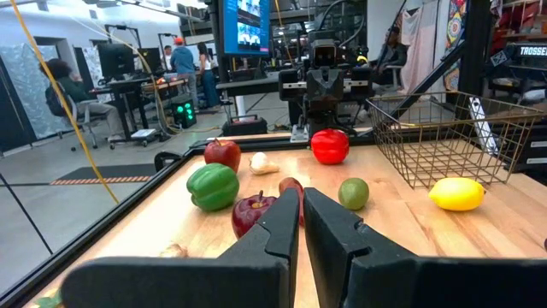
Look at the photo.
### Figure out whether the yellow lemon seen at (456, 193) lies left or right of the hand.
The answer is right.

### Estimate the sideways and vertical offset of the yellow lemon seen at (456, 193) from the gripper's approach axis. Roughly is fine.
Aligning the claw with the yellow lemon seen at (456, 193) in the tool frame takes 26 cm right and 13 cm down.

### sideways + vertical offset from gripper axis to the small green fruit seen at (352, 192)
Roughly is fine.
Move the gripper 11 cm right and 15 cm down.

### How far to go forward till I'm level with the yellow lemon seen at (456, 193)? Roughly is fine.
Approximately 27 cm.

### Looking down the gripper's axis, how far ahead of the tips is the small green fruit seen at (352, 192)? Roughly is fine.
Roughly 30 cm.

